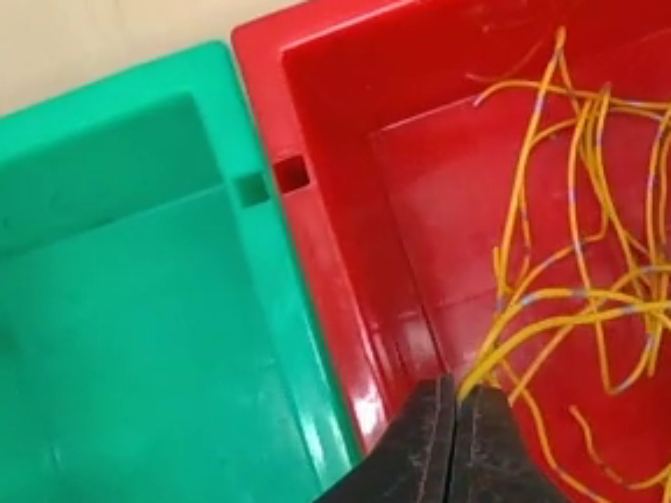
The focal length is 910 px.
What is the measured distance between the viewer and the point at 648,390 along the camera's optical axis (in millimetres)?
244

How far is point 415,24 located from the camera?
20.6cm

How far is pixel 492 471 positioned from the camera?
0.327 feet

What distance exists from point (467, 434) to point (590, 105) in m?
0.162

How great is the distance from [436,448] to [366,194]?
13.8cm

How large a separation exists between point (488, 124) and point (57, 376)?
15.1cm

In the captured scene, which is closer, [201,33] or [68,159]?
[68,159]

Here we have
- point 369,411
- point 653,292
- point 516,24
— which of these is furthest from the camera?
point 653,292

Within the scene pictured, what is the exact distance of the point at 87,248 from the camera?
294mm

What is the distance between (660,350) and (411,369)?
0.076m

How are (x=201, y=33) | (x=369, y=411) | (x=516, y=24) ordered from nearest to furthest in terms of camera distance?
(x=369, y=411) < (x=516, y=24) < (x=201, y=33)

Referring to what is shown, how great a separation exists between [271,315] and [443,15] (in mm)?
77

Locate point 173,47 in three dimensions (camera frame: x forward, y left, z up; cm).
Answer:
(29.4, 4.8, 6.2)

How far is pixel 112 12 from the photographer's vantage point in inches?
11.83

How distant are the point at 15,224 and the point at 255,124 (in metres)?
0.097

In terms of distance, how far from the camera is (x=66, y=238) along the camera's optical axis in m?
0.295

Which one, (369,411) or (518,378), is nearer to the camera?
(369,411)

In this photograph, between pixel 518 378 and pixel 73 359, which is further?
pixel 73 359

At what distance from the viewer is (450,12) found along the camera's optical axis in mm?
206

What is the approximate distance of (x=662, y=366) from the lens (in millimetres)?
244

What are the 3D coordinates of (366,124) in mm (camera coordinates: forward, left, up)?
(262, -10, 36)

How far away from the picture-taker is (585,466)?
0.246 metres

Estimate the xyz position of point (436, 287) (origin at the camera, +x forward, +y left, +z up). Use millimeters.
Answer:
(264, -30, -10)
